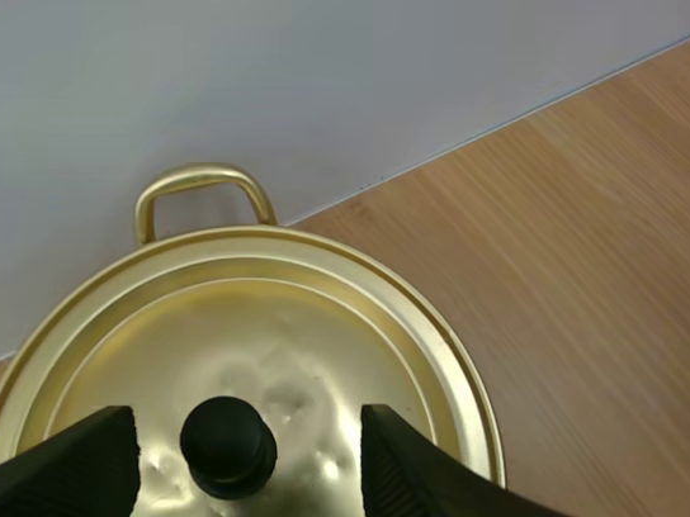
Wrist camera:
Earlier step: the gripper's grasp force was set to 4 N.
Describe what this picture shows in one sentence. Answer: A gripper's two dark fingers are positioned on either side of the black knob on a dented golden metal pot lid, with a wood-grain surface and a plain pale grey surface around it.
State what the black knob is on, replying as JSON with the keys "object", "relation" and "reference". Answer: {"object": "black knob", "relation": "on", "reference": "golden metal lid"}
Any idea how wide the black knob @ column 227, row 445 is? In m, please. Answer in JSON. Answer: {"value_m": 0.024}
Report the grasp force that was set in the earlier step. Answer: 4 N
